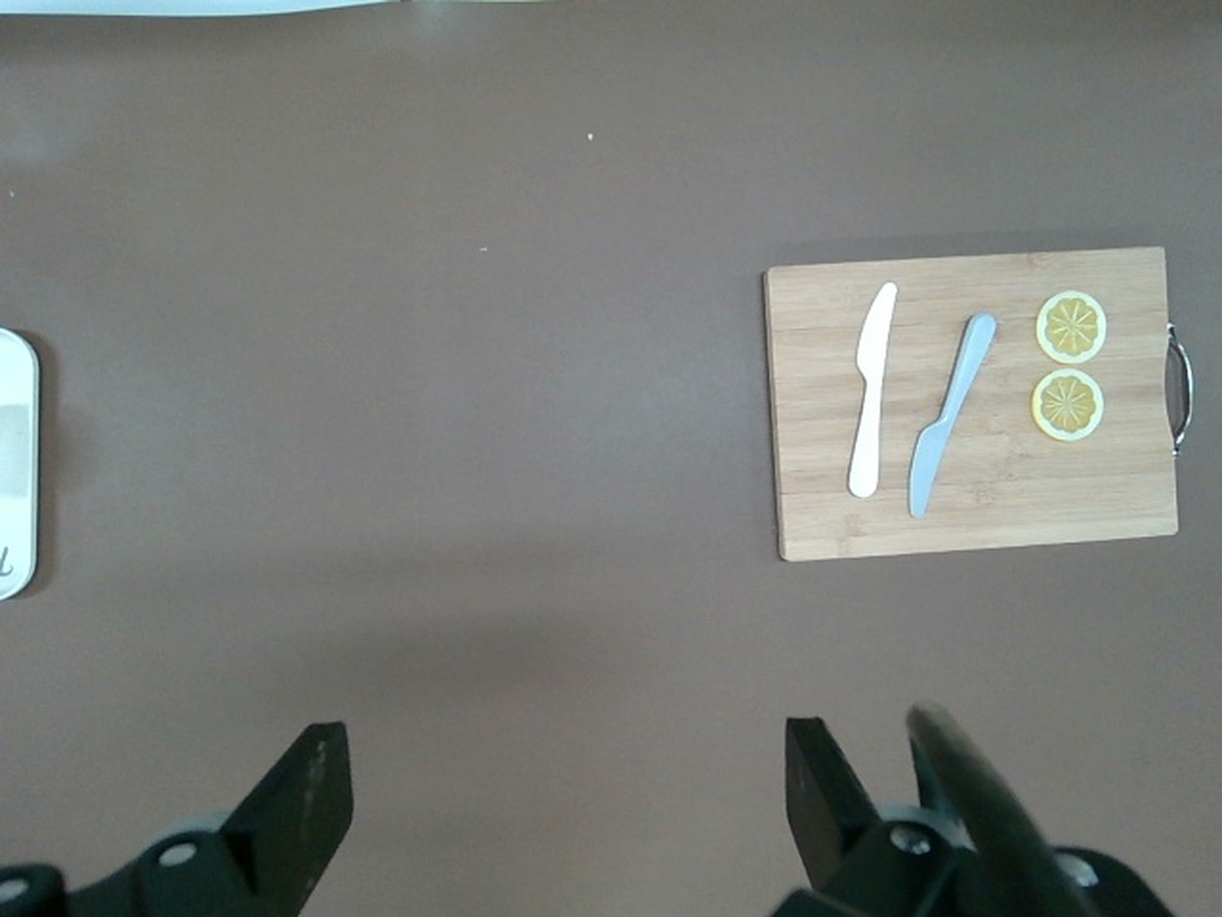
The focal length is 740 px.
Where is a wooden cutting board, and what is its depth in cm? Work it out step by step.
Pixel: (1012, 486)
Edge pixels: (774, 414), (1163, 392)
Size in the image = sqrt((1163 - 774)^2 + (414 - 392)^2) = 390 px
True size ≈ 32.3 cm
Distance from the camera = focal length * true size / size in the image = 740 * 32.3 / 390 = 61.3 cm
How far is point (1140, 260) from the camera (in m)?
0.60
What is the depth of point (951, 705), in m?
0.61
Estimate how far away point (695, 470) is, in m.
0.60
